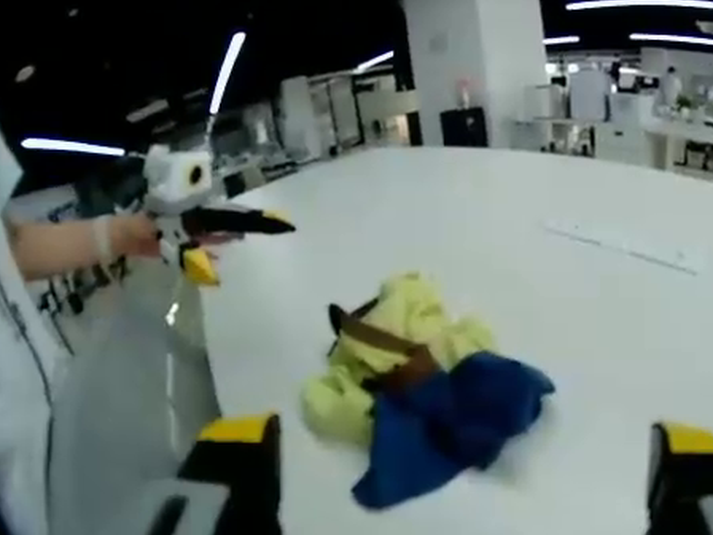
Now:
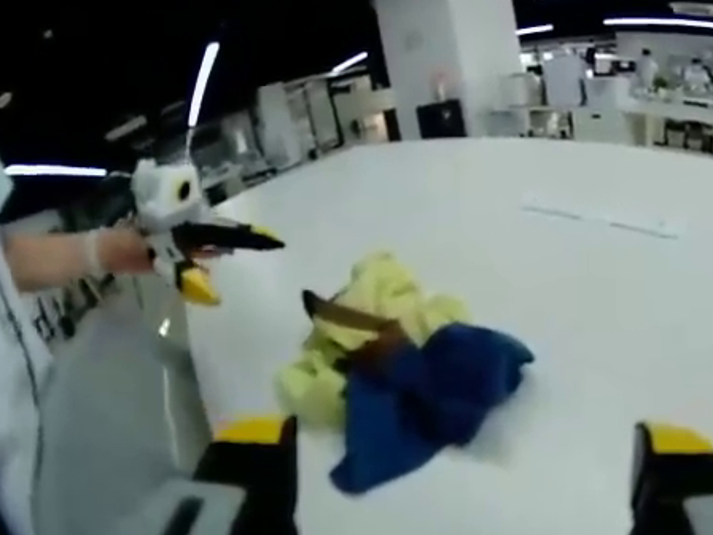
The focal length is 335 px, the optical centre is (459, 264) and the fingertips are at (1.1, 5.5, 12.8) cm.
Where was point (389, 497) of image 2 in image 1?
[409, 514]
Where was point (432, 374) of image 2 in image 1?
[457, 400]
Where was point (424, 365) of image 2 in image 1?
[449, 391]
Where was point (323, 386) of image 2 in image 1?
[350, 405]
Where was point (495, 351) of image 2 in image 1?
[521, 384]
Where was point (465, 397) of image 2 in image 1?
[488, 424]
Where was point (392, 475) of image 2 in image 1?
[413, 493]
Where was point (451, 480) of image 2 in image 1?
[470, 501]
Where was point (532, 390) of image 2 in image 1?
[551, 420]
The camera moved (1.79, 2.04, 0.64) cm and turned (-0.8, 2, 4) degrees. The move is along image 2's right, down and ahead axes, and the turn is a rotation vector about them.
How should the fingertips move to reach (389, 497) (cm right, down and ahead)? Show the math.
In image 1: (409, 514)
Lens distortion: too large to triangulate
Depth ≈ 18.7 cm
Right of the camera ≈ -4.9 cm
Down from the camera ≈ 16.1 cm
Offset = (right, down, depth) - fingertips = (-4.9, 16.1, 18.7) - (1.1, 5.5, 12.8) = (-6.0, 10.6, 5.9) cm
If I closed now, would that point be between the fingertips? no
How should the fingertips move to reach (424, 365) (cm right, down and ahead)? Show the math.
In image 1: (449, 391)
Lens distortion: too large to triangulate
Depth ≈ 24.1 cm
Right of the camera ≈ -2.7 cm
Down from the camera ≈ 7.5 cm
Offset = (right, down, depth) - fingertips = (-2.7, 7.5, 24.1) - (1.1, 5.5, 12.8) = (-3.8, 2.0, 11.3) cm
If I closed now, would that point be between the fingertips? no
